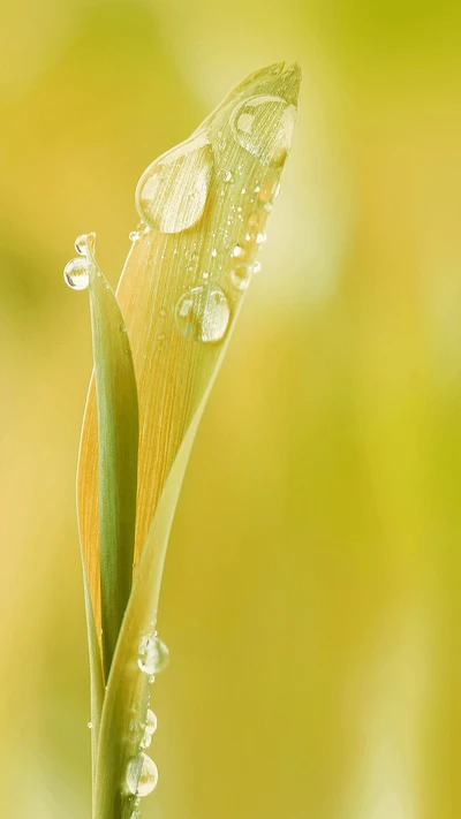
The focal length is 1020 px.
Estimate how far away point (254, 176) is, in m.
0.046
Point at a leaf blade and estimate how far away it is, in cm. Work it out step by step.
Location: (112, 453)
Edges: (88, 239), (108, 670)
Span in pixels = sqrt((108 - 88)**2 + (670 - 239)**2) = 431 px
Physical span ~ 1.9 cm
Depth = focal length * physical span / span in pixels = 1020 * 1.9 / 431 = 4.5 cm
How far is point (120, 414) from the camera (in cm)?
4.5
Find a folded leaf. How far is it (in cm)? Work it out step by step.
Location: (189, 281)
Edges: (97, 622), (263, 69)
Span in pixels = sqrt((263 - 97)**2 + (622 - 69)**2) = 577 px
Physical span ~ 2.6 cm
Depth = focal length * physical span / span in pixels = 1020 * 2.6 / 577 = 4.6 cm
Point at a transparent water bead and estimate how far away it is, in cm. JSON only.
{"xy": [176, 186], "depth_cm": 4.8}
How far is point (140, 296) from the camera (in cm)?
4.7
